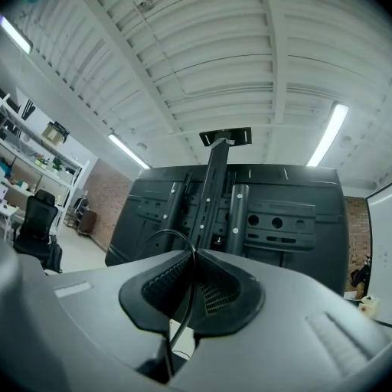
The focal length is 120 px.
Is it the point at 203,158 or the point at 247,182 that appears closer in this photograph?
the point at 247,182

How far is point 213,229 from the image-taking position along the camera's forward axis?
33.2cm

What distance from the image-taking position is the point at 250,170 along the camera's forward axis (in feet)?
1.59

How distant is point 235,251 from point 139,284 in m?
0.25

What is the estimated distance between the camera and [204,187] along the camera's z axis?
40.3 centimetres

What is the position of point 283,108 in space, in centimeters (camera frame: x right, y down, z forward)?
(96.6, -95.6, 90.2)

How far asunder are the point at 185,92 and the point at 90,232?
17.115 feet

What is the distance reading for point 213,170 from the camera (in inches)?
16.49

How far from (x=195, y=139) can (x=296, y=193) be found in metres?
1.95

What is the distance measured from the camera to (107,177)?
170.66 inches

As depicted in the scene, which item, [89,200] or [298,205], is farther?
[89,200]

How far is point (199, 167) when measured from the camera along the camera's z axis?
0.60 metres

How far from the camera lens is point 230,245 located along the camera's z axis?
257 millimetres

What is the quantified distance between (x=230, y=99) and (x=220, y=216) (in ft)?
5.10

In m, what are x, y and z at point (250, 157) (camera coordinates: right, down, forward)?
(1.049, -0.723, 2.038)

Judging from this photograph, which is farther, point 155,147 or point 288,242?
point 155,147

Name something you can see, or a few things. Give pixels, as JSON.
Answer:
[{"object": "thin black cable", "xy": [191, 301]}]

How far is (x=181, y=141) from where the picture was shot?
1905mm
